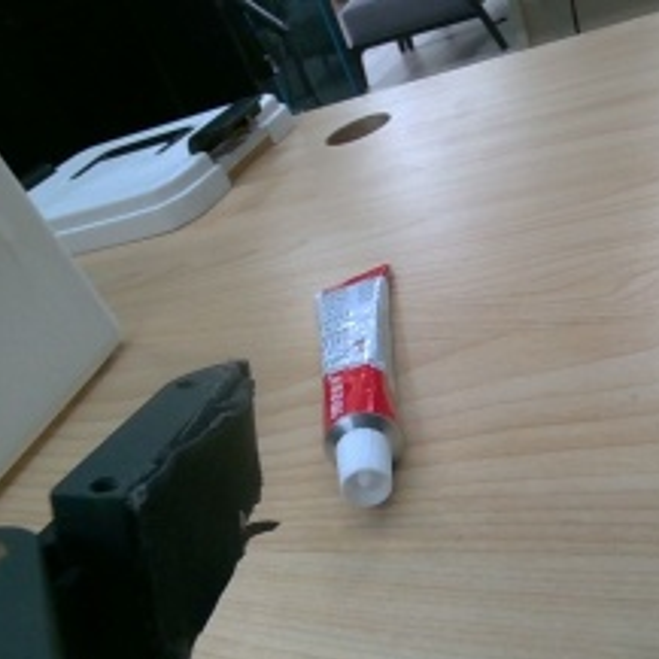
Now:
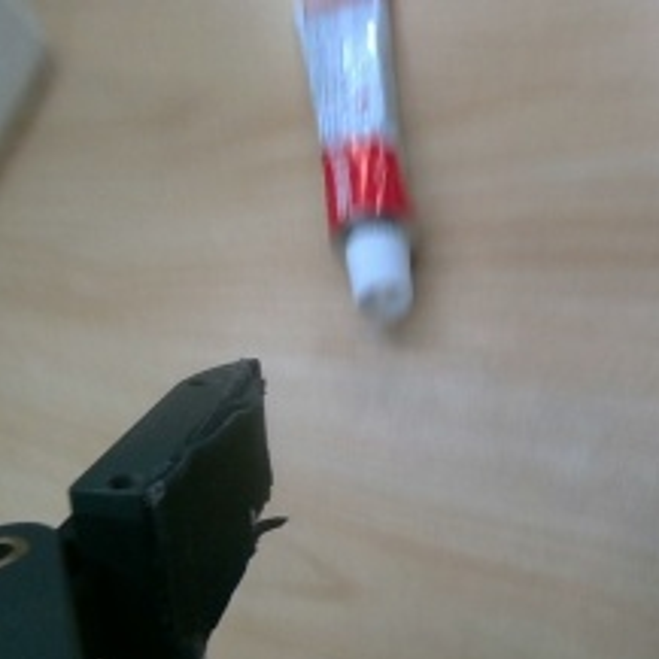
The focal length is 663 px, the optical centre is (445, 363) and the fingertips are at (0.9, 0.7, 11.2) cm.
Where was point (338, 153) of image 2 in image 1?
[336, 379]
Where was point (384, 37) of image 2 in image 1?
[383, 307]
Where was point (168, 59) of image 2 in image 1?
[213, 341]
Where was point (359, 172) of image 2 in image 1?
[352, 389]
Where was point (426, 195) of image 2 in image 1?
[410, 416]
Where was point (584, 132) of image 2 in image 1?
[541, 359]
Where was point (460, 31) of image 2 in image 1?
[445, 302]
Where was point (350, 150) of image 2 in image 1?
[346, 375]
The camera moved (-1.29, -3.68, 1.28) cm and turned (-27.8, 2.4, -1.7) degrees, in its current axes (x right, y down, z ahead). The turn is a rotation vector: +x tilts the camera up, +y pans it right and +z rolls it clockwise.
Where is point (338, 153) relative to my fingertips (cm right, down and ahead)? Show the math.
Same point in image 1: (336, 379)
Lens distortion: small
With the camera's turn undone = (336, 379) rotated by (27.8, -2.4, 1.7) degrees = (297, 28)
Disparity in y = 28 - 153 = -125 px
Pixels from centre = 28 - 363 = -335 px
Depth = (focal length * move down - pixels from centre * move ahead) / disparity = (663 * (-3.68) - (-335) * 1.28) / (-125) = (-2439.84 - (-428.8)) / (-125) = -2011.04 / (-125) = 16.1 cm
Right of the camera = (x - centre x) * depth / focal length = (338 - 445) * 16.1 / 663 = -2.6 cm
Down from the camera = (y - centre y) * depth / focal length = (153 - 363) * 16.1 / 663 = -5.1 cm
Offset = (right, down, depth) - fingertips = (-2.6, -5.1, 16.1) - (0.9, 0.7, 11.2) = (-3.5, -5.8, 4.9) cm
Between the fingers? no
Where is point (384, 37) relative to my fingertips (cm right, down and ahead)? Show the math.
Same point in image 1: (383, 307)
Lens distortion: small
With the camera's turn undone = (383, 307) rotated by (27.8, -2.4, 1.7) degrees = (348, -66)
Disparity in y = -66 - 37 = -103 px
Pixels from centre = -66 - 363 = -429 px
Depth = (focal length * move down - pixels from centre * move ahead) / disparity = (663 * (-3.68) - (-429) * 1.28) / (-103) = (-2439.84 - (-549.12)) / (-103) = -1890.72 / (-103) = 18.4 cm
Right of the camera = (x - centre x) * depth / focal length = (384 - 445) * 18.4 / 663 = -1.7 cm
Down from the camera = (y - centre y) * depth / focal length = (37 - 363) * 18.4 / 663 = -9.0 cm
Offset = (right, down, depth) - fingertips = (-1.7, -9.0, 18.4) - (0.9, 0.7, 11.2) = (-2.6, -9.7, 7.2) cm
Between the fingers? no
